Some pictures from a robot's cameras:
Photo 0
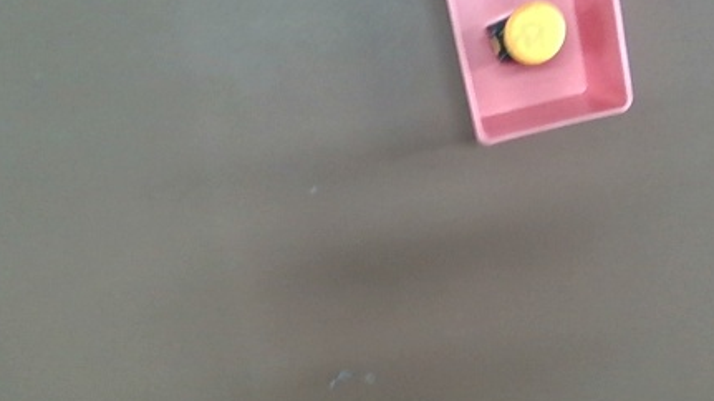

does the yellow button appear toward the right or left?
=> Right
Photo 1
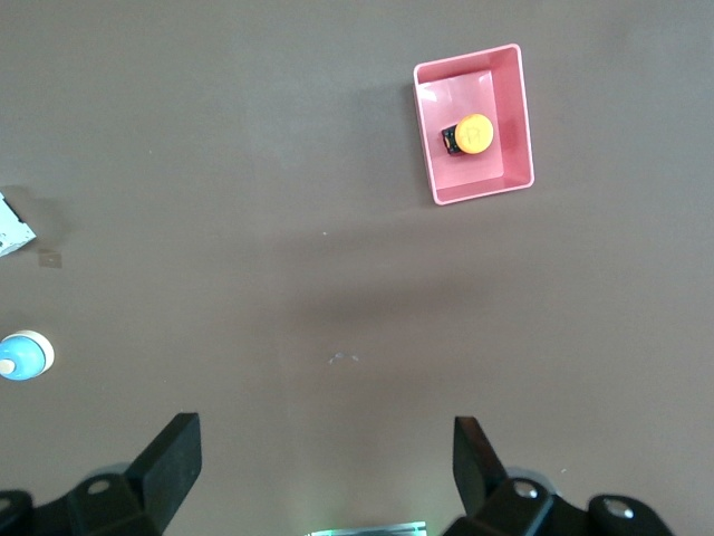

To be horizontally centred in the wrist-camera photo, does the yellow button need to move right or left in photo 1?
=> Left
